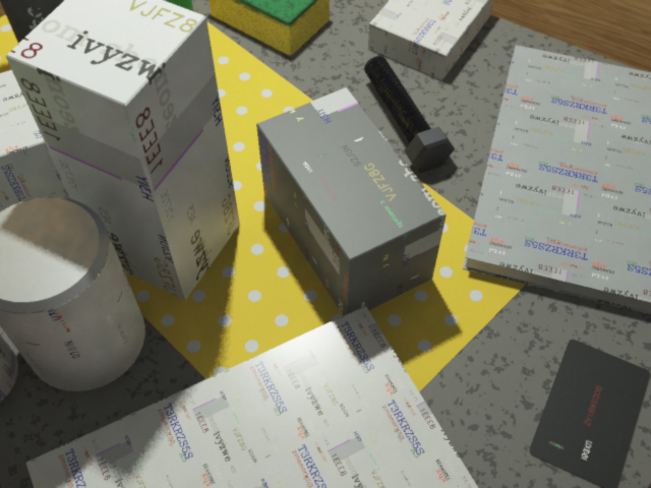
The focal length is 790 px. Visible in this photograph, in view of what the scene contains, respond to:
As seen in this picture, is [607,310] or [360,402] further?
[607,310]

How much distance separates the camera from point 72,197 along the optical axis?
0.49m

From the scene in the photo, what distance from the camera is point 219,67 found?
2.132 ft

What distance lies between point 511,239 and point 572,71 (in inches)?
6.94

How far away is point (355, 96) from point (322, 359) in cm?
24.0

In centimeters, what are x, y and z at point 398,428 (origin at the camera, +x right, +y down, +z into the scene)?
(4.3, 10.9, 46.5)

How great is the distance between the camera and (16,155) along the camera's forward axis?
0.51 m

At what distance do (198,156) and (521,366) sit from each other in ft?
0.79

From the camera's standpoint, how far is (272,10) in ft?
2.08

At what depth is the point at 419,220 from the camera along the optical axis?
47.1 cm

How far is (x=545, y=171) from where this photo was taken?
0.57m

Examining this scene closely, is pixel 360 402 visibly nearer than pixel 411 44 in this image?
Yes

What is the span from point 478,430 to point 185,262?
21.1cm

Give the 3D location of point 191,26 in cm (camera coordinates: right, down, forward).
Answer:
(-6.8, -11.0, 40.2)

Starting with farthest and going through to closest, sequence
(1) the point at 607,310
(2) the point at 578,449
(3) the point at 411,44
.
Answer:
(3) the point at 411,44 → (1) the point at 607,310 → (2) the point at 578,449

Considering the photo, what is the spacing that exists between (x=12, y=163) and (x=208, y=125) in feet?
0.47

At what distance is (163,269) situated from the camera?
0.51 meters

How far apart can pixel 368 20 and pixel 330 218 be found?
0.28m

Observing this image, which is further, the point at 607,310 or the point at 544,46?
the point at 544,46

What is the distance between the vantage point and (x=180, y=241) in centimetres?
48.5

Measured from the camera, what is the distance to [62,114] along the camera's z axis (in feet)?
1.34

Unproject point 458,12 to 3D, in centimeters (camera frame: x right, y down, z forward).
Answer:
(10.9, -19.1, 64.6)

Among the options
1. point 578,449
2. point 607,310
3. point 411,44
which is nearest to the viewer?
point 578,449
